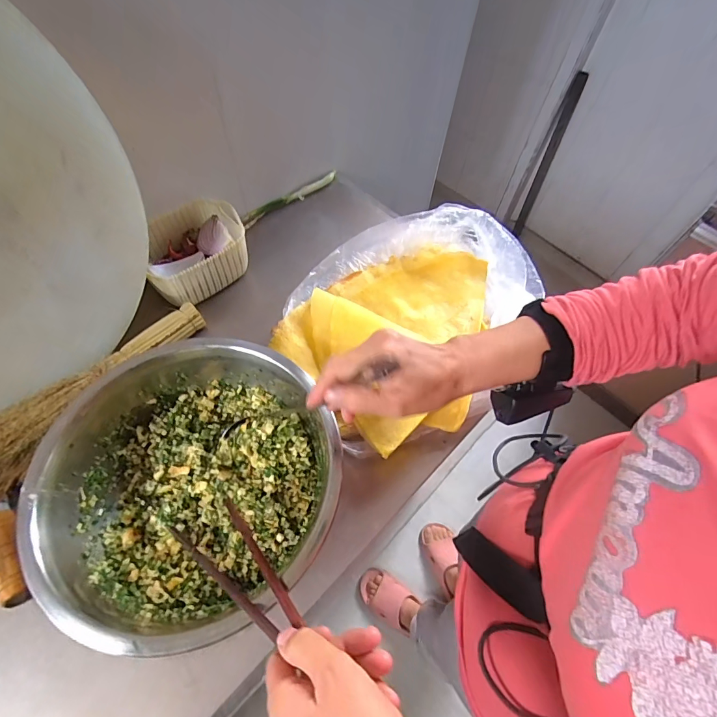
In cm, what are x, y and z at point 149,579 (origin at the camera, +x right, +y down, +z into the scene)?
(-19.8, 20.9, 36.7)

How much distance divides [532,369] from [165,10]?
21.42 inches

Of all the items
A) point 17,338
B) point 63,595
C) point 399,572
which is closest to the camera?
point 63,595

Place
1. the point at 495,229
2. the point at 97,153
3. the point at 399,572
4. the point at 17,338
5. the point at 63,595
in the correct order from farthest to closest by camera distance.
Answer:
the point at 399,572, the point at 495,229, the point at 17,338, the point at 97,153, the point at 63,595

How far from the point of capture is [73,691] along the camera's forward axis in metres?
0.36

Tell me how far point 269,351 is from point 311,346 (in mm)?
79

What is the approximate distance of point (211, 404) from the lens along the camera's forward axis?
18.32 inches

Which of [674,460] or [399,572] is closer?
[674,460]

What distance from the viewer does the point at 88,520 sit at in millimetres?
383

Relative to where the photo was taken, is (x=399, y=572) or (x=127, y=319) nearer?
(x=127, y=319)

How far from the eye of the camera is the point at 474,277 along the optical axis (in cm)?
56.7

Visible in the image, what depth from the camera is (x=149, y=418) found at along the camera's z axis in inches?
17.64

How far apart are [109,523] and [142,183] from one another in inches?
19.78

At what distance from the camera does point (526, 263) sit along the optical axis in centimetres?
55.3

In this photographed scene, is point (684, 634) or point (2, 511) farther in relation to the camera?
point (2, 511)

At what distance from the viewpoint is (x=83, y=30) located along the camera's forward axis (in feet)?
1.52

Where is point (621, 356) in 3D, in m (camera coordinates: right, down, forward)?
(0.208, -0.002, 0.307)

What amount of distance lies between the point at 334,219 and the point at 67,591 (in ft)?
1.94

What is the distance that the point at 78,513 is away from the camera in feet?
1.23

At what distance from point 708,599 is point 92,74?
2.490 ft

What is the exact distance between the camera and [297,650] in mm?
242

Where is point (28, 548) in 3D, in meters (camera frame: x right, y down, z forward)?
(-0.267, 0.154, 0.315)

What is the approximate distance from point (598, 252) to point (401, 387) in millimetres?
1549
